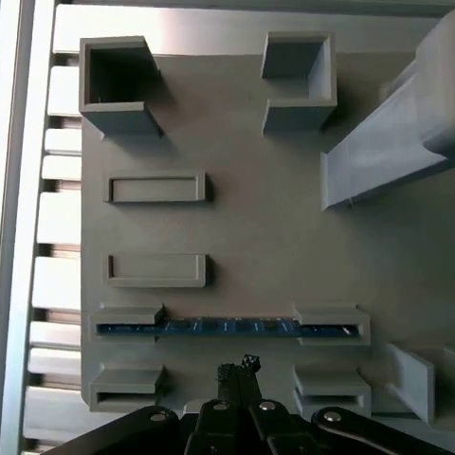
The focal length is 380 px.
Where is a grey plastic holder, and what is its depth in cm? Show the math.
Position in the image: (297, 56)
Edge pixels: (299, 32), (299, 131)
Span in pixels = 131 − 32 = 99 px
Real span ≈ 5.0 cm
Distance = focal length × real span / span in pixels = 380 × 5.0 / 99 = 19.2 cm
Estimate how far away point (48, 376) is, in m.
0.228
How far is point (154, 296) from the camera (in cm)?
21.7
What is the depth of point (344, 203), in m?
0.198
